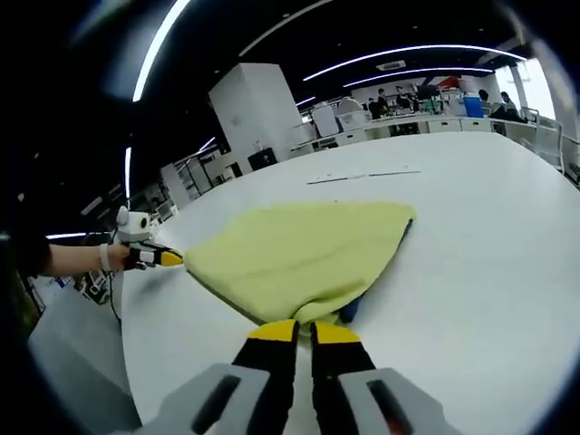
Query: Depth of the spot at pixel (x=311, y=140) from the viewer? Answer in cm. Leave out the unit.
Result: 238.3
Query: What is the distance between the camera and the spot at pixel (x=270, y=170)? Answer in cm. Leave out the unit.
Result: 106.0
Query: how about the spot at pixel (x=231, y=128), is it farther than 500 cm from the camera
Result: no
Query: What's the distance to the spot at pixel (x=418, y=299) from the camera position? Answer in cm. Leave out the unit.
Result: 12.0
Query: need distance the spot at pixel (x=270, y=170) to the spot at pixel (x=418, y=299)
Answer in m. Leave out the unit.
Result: 1.056
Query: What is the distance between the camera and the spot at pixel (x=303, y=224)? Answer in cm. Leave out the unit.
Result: 27.7
